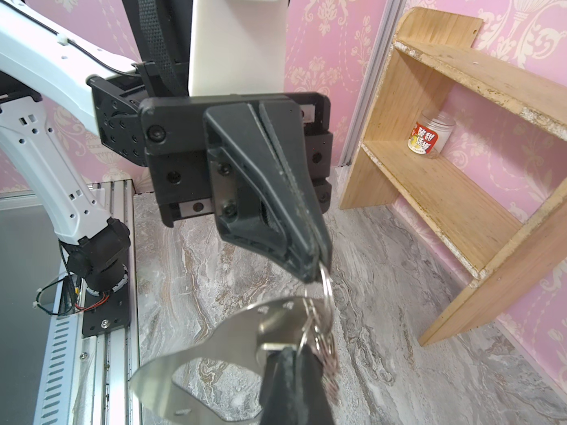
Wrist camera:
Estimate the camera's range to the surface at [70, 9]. Maybe 528 millimetres.
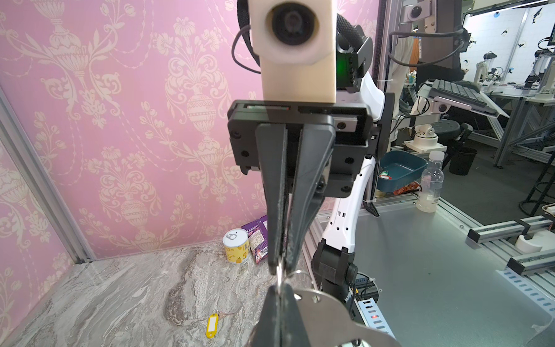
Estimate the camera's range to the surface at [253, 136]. Maybe 145 millimetres.
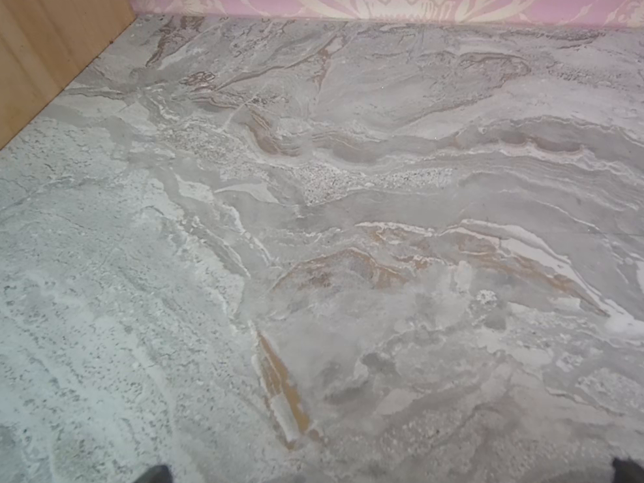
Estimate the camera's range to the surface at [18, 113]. Maybe 319 millimetres.
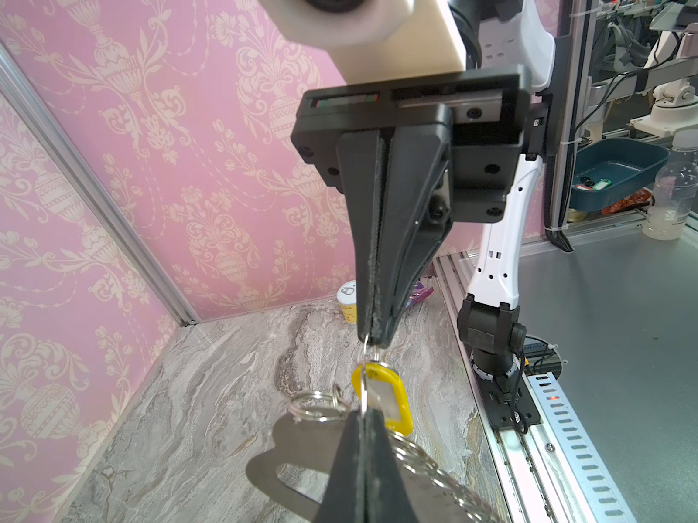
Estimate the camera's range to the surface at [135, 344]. Maybe 750 millimetres.
